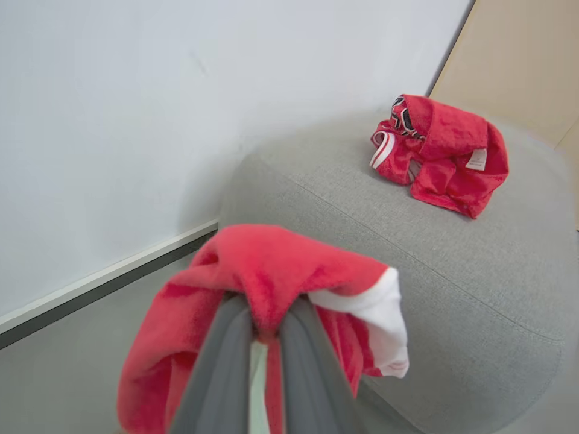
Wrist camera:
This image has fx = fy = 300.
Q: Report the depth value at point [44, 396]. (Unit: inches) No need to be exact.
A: Looking through the camera, point [44, 396] is about 16in away.
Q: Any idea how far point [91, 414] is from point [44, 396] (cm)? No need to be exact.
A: The estimated distance from point [44, 396] to point [91, 414] is 8cm.
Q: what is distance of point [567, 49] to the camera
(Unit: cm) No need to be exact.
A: Seen from the camera, point [567, 49] lies at a depth of 120cm.
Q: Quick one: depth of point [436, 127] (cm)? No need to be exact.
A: The depth of point [436, 127] is 43cm.
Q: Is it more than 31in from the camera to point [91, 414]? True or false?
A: false
